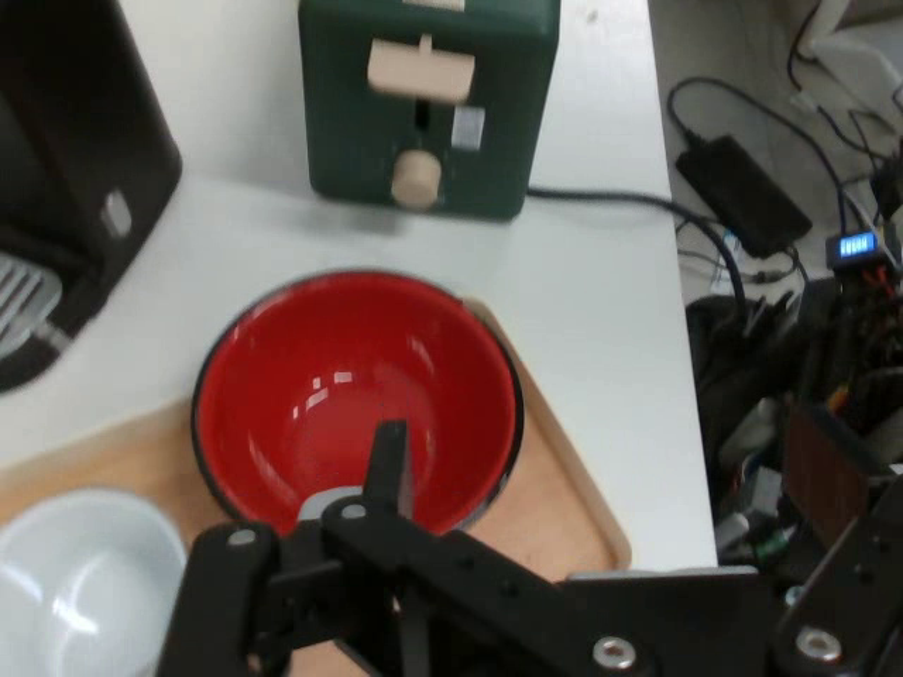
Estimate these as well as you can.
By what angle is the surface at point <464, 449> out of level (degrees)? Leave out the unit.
56
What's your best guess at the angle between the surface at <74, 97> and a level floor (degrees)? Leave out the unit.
86
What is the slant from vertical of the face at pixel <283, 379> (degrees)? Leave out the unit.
34
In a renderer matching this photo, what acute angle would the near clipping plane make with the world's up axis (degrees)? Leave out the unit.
59
